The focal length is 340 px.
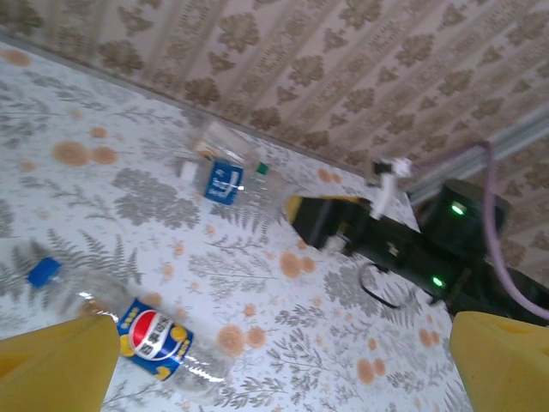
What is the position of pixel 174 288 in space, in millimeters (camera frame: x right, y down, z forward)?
(-135, 108, 436)

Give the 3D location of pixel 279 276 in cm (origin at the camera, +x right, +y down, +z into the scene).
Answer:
(0.3, 11.5, 54.9)

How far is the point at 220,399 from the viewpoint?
15.98 inches

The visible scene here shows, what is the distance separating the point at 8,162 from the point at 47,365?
0.428m

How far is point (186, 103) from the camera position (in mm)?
633

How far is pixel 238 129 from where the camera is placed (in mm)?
672

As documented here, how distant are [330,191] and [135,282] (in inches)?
18.41

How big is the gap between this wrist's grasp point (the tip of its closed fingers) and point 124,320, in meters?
0.293

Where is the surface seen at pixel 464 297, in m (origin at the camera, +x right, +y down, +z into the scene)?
(0.188, 0.091, 0.333)

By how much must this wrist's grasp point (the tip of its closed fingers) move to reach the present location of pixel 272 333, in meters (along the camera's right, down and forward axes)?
(-0.009, 0.152, 0.398)

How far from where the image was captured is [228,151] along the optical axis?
563 millimetres

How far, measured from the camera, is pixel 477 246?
332mm

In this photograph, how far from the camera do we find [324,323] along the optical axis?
561 mm

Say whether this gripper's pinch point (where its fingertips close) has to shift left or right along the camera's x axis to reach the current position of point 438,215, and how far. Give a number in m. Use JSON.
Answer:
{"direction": "right", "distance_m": 0.164}

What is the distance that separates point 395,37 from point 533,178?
51.1cm

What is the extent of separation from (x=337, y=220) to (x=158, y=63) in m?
0.409

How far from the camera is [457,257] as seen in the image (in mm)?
349

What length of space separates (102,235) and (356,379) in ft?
1.462

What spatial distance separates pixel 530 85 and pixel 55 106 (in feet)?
2.892

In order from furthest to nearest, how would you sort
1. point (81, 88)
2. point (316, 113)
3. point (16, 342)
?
1. point (316, 113)
2. point (81, 88)
3. point (16, 342)

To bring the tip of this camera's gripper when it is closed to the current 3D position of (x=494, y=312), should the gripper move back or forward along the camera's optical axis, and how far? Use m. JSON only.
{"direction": "forward", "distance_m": 0.221}

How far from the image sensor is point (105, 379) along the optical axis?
0.088m

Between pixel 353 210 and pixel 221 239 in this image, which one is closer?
pixel 353 210

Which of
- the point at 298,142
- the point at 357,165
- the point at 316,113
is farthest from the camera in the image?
the point at 357,165

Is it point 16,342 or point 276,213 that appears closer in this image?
point 16,342

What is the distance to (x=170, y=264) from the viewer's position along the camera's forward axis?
1.470 feet

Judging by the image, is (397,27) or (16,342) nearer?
(16,342)
